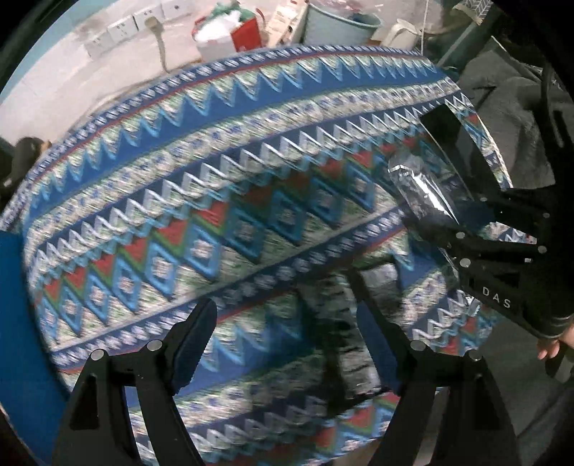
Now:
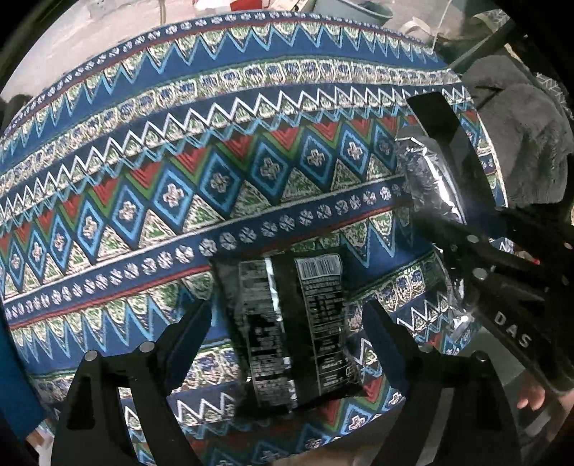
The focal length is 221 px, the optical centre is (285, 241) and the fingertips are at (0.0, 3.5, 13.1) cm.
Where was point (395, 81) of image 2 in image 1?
[388, 105]
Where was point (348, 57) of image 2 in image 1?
[346, 88]
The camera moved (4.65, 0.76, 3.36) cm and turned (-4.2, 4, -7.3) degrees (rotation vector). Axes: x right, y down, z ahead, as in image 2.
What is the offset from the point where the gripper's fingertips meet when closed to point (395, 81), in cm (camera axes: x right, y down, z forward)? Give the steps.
Same point in image 1: (388, 105)
Lens distortion: too large to triangulate
Depth by eye ≈ 17.5 cm
Right of the camera ≈ 12.3 cm
Down from the camera ≈ -17.8 cm
Offset = (right, down, depth) - fingertips = (12.3, -17.8, 17.5) - (0.0, 3.5, 13.1) = (12.3, -21.3, 4.4) cm
Between the fingers? no
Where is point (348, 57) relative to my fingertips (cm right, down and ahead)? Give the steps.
Same point in image 1: (346, 88)
Lens distortion: too large to triangulate
Depth by eye ≈ 15.8 cm
Right of the camera ≈ 6.4 cm
Down from the camera ≈ -18.7 cm
Offset = (right, down, depth) - fingertips = (6.4, -18.7, 15.8) - (0.0, 3.5, 13.1) = (6.4, -22.2, 2.7) cm
Between the fingers? no
